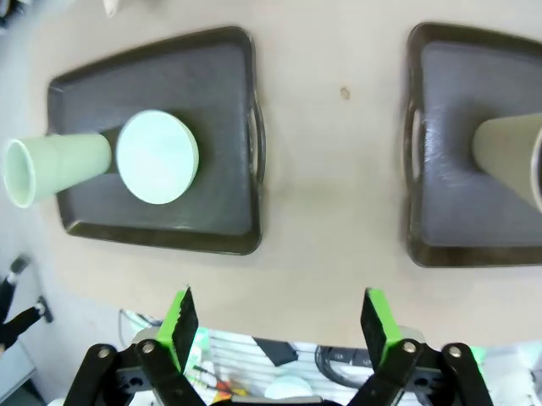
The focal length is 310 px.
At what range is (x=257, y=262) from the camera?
1.379ft

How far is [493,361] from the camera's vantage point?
0.490m

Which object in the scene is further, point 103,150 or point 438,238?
point 103,150

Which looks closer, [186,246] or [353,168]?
[353,168]

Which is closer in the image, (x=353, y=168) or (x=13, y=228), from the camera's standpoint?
(x=353, y=168)

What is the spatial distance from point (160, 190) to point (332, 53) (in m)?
0.264

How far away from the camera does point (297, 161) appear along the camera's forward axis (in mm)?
367

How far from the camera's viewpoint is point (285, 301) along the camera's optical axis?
427mm

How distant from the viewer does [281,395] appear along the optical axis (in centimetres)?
61.3

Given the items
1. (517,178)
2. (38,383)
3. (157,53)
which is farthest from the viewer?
(38,383)

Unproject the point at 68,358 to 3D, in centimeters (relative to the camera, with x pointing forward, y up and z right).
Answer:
(230.7, -147.1, -201.0)

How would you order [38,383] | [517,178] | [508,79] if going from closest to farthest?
[517,178] < [508,79] < [38,383]

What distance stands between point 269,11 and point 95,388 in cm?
39.0

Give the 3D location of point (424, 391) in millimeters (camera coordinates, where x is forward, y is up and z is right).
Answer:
(85, -64, 54)

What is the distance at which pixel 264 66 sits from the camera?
34.3 cm

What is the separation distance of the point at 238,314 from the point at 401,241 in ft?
0.867

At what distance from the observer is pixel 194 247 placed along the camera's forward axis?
16.14 inches

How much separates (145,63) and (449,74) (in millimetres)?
393

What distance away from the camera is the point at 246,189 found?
391 millimetres

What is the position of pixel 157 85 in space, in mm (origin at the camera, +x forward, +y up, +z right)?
(378, 170, -156)

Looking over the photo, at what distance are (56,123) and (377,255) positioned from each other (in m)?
0.562

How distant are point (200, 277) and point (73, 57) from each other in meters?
0.433

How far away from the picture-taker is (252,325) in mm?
456
